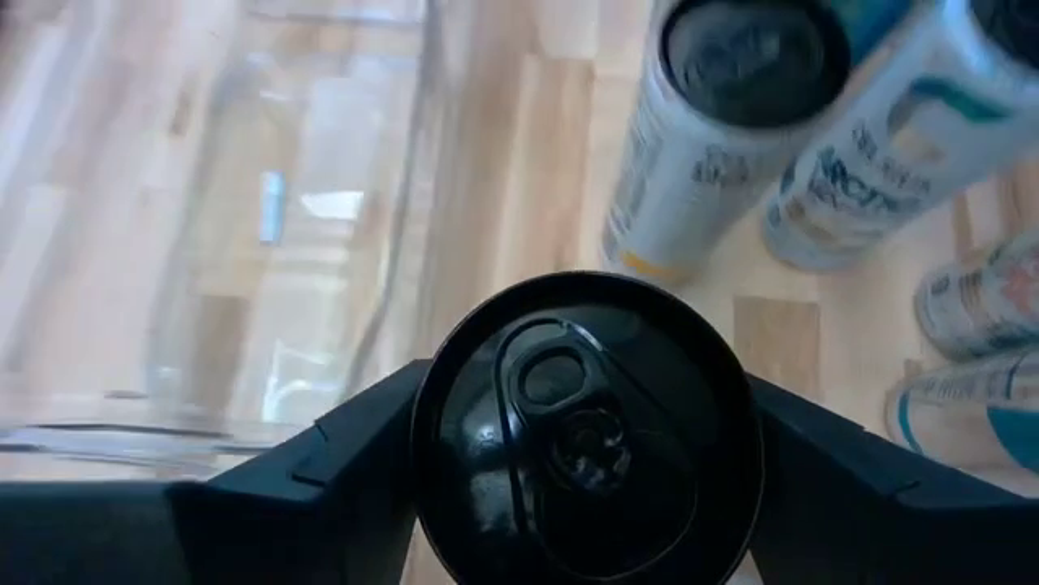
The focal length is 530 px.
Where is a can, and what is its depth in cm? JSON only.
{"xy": [939, 122], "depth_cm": 17.4}
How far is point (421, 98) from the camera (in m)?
0.329
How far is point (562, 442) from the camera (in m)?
0.080
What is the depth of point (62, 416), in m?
0.279
